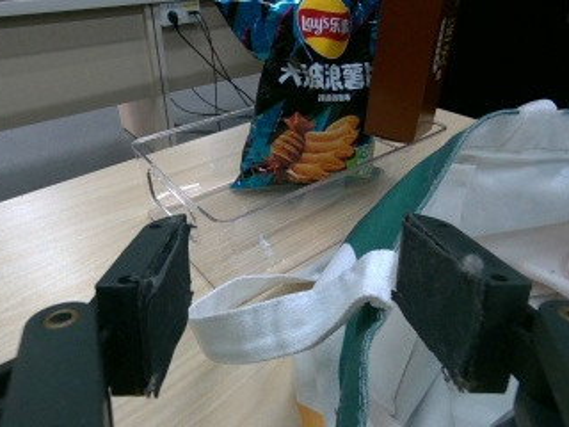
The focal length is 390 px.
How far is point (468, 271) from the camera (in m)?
0.074
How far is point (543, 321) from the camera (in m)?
0.064
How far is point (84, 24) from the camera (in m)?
1.306
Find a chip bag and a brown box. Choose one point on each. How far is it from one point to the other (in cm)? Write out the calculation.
Chip bag: pixel (310, 38), depth ≈ 31.5 cm
Brown box: pixel (418, 22), depth ≈ 30.2 cm
Gap across the image ≈ 8.4 cm
Depth gap = 31.5 - 30.2 = 1.3 cm
Distance = sqrt(gap across the image^2 + depth gap^2) = sqrt(8.4^2 + 1.3^2) = 8.5 cm
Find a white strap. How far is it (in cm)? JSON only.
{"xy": [269, 330], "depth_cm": 13.3}
